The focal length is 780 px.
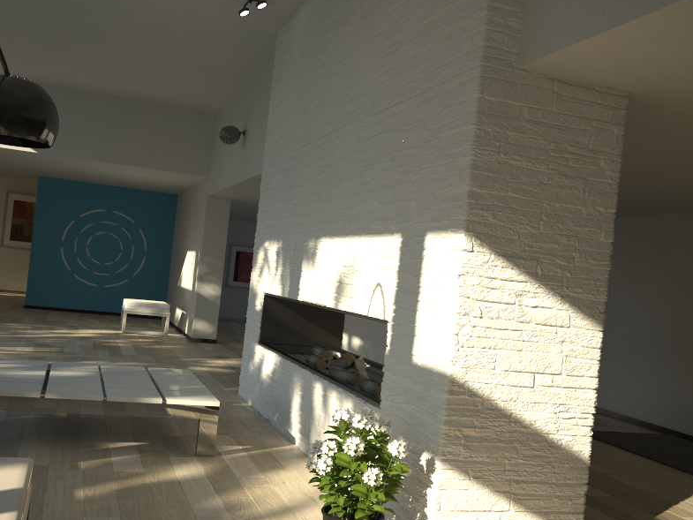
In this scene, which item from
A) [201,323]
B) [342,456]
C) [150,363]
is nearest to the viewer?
[342,456]

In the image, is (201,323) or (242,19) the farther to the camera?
(201,323)

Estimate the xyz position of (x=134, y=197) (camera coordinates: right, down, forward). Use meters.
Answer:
(-3.63, -1.07, 13.41)

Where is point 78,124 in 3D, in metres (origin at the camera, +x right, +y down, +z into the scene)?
(-3.38, -1.70, 9.85)

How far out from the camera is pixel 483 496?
3075 mm

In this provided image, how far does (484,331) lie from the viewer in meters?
3.07

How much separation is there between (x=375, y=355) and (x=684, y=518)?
541cm

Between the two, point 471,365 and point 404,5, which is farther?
point 404,5

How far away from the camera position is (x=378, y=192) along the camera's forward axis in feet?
12.9

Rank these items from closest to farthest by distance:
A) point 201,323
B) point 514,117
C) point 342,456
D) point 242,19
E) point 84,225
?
point 342,456
point 514,117
point 242,19
point 201,323
point 84,225

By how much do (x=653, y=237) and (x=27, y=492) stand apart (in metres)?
6.36

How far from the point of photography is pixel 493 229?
308cm

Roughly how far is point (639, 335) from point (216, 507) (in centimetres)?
512

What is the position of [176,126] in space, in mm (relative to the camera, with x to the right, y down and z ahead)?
(-2229, -1742, 10250)

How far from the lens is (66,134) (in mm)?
9805

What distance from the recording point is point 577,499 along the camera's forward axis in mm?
3225

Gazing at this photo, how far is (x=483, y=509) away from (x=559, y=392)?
0.56 metres

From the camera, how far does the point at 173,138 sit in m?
10.2

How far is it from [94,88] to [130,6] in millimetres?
3590

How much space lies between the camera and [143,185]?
12.7 meters

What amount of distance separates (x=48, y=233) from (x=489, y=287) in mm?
11336

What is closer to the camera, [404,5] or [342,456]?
[342,456]

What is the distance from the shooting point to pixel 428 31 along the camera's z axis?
140 inches
